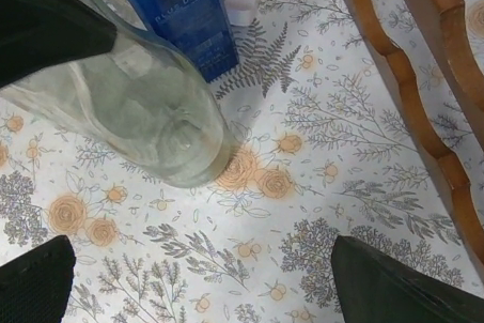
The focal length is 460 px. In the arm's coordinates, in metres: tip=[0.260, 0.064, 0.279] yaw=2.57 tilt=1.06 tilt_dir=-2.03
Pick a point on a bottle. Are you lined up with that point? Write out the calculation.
Bottle: at (128, 96)
Spot straight below the gripper: (265, 260)
Gap right in the picture ≈ -0.063 m
Gap up in the picture ≈ 0.090 m
Picture right, in the arm's axes = (cos(yaw), sin(yaw)) = (cos(2.57), sin(2.57)) = (-0.841, 0.541)
Picture up, in the arm's axes = (-sin(yaw), cos(yaw)) = (-0.541, -0.841)
Move = gap right × picture right + gap up × picture up = -0.063 × (-0.841, 0.541) + 0.090 × (-0.541, -0.841) = (0.004, -0.110) m
New position = tip + move = (0.260, 0.064) + (0.004, -0.110) = (0.264, -0.046) m
Distance to move = √(0.004² + (-0.110)²) = 0.110 m
Lined up (within 0.02 m)? 0.110 ≥ 0.02, so no
